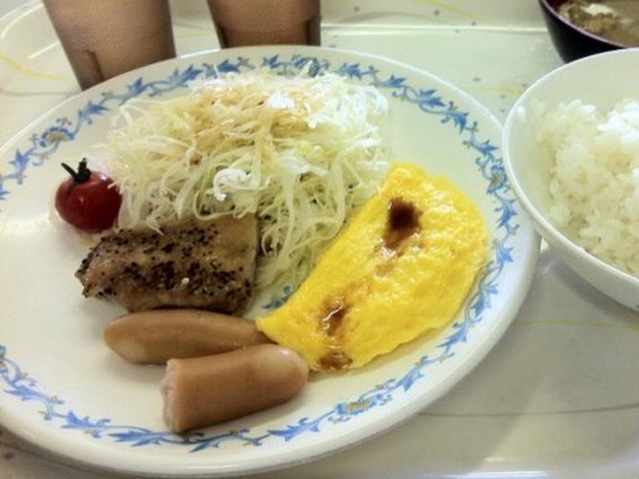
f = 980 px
How far does the camera sit from the yellow omelette @ (385, 273)? (in cm) Digits only. 40.7
I'm trying to figure out how much farther back the shredded cabbage @ (254, 161) is than the spot at pixel (269, 373). Any idea? (in cm) Digits only. 8.8
How far does the cocktail sausage @ (177, 334) lie from the point of view of this shot? (in cm) Digits only. 38.5
Estimate the distance that separates the cherry tomato @ (87, 198) and the cocktail sausage @ (177, 334). (in cm) Digits only. 9.0
Does the camera see the spot at pixel (81, 28) from a shorter distance than the small red sausage @ (229, 385)? no
camera to the grilled fish fillet @ (176, 265) distance pls
(in cm) Digits only. 41.2
Need to know the nearer one: the spot at pixel (84, 103) or the spot at pixel (525, 36). spot at pixel (84, 103)
